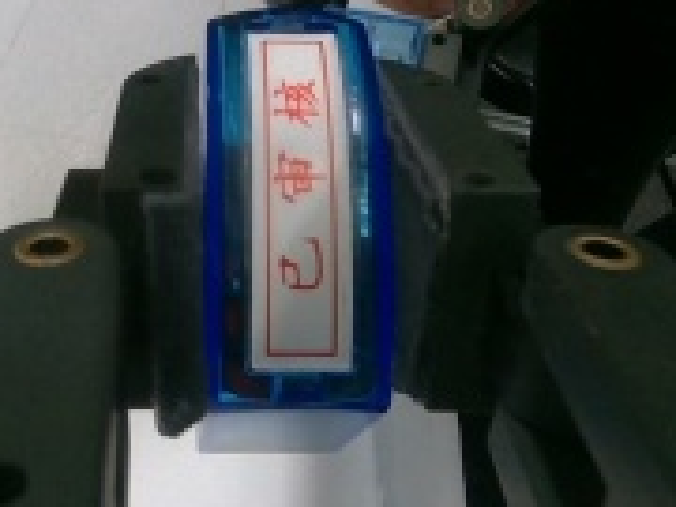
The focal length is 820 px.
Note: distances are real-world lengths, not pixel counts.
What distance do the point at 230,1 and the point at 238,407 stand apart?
1.183ft

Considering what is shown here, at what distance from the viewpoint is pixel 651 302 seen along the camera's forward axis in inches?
2.97

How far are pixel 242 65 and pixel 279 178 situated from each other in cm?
1.4

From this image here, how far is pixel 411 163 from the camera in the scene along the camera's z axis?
9.3 cm

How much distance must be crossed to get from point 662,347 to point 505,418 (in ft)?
0.075

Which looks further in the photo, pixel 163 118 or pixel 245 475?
pixel 245 475

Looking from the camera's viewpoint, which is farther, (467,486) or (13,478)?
(467,486)

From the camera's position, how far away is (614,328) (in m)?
0.071

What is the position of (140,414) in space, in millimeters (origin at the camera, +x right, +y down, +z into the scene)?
(-63, 52, 258)

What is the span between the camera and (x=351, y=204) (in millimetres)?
85

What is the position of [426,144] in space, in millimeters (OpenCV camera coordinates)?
(9, -12, 91)

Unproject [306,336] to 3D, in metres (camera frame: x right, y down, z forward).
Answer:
(-0.004, 0.008, 0.084)

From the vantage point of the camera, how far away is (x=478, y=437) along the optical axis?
0.286m

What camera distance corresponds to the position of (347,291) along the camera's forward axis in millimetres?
85

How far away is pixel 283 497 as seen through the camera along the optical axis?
254 millimetres

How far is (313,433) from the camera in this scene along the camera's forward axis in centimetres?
9.9

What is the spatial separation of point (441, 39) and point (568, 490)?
12.2cm

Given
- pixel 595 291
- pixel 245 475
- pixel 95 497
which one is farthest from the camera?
pixel 245 475

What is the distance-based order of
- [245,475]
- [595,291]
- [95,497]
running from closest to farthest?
[95,497], [595,291], [245,475]

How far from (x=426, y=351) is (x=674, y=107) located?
0.377m

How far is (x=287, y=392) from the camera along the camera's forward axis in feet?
0.281
